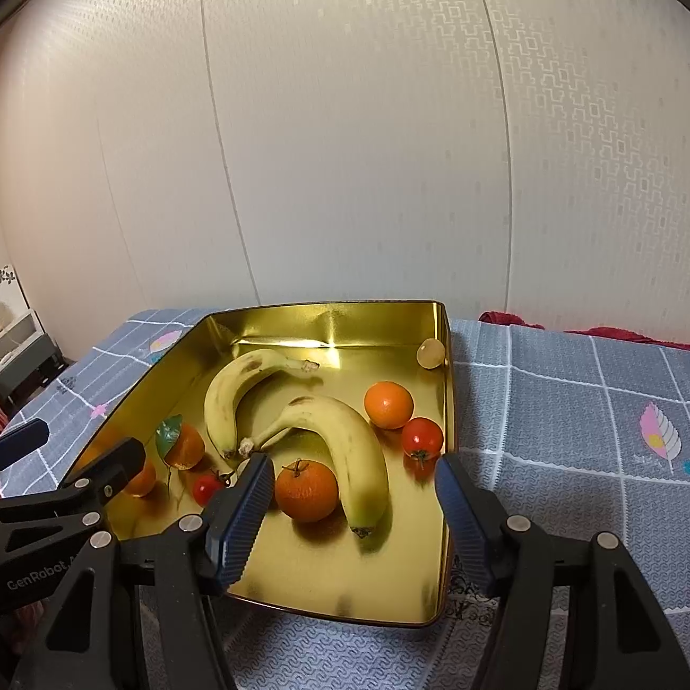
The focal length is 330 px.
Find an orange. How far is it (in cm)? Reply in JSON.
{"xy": [388, 403], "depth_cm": 22.9}
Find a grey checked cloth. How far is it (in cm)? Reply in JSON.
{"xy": [550, 408], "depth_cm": 23.6}
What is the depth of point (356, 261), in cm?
41.8
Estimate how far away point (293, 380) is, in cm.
31.5
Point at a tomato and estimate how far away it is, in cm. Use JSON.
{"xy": [420, 434], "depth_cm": 20.8}
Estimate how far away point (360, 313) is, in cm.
32.4
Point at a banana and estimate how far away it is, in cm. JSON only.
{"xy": [353, 444], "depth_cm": 19.9}
